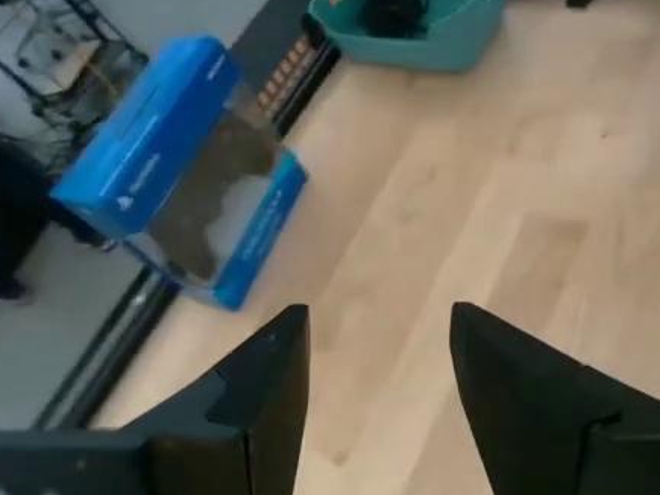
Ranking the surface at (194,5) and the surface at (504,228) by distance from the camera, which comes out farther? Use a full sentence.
Of the surface at (194,5) and the surface at (504,228), the one sitting further away is the surface at (194,5).
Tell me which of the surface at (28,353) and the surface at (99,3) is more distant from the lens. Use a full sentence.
Of the surface at (28,353) and the surface at (99,3), the more remote from the camera is the surface at (99,3).
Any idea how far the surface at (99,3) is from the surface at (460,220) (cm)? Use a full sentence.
The surface at (99,3) and the surface at (460,220) are 392.5 cm apart.
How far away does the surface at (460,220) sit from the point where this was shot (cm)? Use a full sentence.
The estimated depth of the surface at (460,220) from the camera is 43.1 cm.
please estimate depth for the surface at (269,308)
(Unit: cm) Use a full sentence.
The surface at (269,308) has a depth from the camera of 46.6 cm.
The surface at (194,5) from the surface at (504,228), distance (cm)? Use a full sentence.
Between the surface at (194,5) and the surface at (504,228), the distance is 305.6 cm.
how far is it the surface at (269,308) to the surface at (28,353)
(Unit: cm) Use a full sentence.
The real-world distance between the surface at (269,308) and the surface at (28,353) is approximately 224.9 cm.
